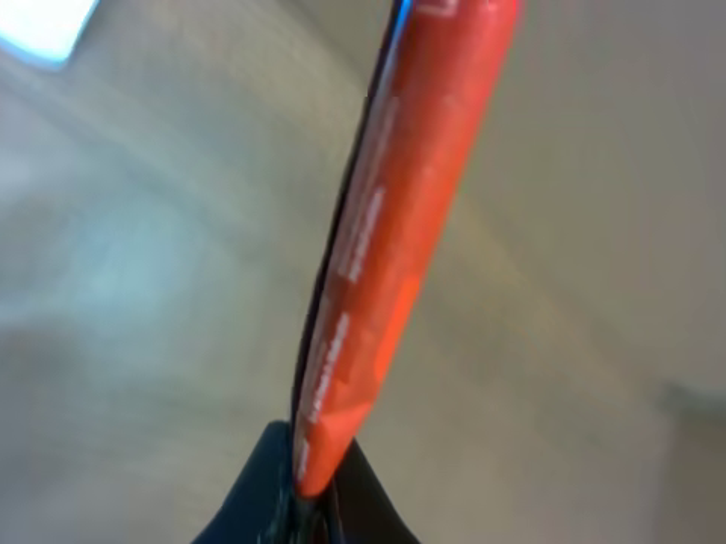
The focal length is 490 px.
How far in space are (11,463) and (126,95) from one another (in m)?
0.208

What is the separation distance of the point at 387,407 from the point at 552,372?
210mm

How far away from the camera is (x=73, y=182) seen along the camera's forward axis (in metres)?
0.252

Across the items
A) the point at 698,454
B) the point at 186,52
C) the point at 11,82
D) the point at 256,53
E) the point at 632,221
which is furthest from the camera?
the point at 698,454

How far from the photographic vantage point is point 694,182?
0.351 meters

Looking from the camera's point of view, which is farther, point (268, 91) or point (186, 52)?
point (268, 91)

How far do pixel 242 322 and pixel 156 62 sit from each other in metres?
0.167

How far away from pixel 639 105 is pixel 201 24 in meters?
0.273

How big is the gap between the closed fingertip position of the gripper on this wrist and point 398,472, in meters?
0.318

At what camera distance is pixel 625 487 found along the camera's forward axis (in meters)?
0.586

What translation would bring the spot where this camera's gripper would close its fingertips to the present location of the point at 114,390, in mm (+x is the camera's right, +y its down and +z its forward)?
(-131, 33, 169)

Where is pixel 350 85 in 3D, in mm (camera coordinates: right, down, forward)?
(-10, -138, 363)

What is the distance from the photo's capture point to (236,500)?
63 mm

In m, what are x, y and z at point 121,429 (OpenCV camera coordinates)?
(-0.137, 0.090, 0.266)

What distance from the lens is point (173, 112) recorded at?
0.285m

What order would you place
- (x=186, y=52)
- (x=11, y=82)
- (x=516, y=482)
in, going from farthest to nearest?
(x=516, y=482) → (x=186, y=52) → (x=11, y=82)

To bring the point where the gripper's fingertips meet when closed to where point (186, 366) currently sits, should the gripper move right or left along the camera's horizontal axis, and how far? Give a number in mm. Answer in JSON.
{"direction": "left", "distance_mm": 97}

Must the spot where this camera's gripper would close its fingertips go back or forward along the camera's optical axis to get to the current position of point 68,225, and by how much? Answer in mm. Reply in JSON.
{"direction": "forward", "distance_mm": 156}

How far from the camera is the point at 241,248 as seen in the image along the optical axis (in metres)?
0.311

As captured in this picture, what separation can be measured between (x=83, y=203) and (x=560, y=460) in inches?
19.29

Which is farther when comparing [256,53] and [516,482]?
[516,482]

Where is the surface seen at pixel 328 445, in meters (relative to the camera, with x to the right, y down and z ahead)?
(-0.005, 0.024, 0.068)

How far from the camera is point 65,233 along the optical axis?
0.820 ft

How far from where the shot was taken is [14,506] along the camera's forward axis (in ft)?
0.768

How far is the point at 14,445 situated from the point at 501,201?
15.93 inches

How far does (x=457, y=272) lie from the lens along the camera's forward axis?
1.402 ft
